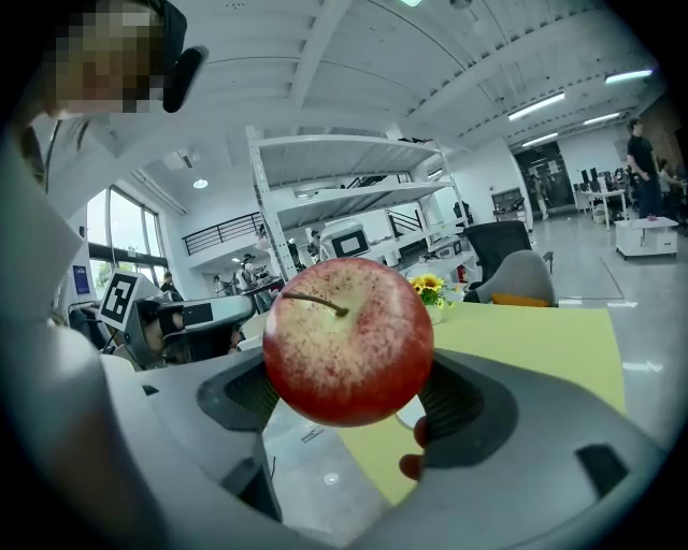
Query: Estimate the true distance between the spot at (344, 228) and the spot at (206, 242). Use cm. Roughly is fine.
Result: 700
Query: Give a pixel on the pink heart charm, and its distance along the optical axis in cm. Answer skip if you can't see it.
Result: skip
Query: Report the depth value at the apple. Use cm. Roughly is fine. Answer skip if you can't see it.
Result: 6
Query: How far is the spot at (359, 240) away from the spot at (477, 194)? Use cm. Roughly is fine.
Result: 499
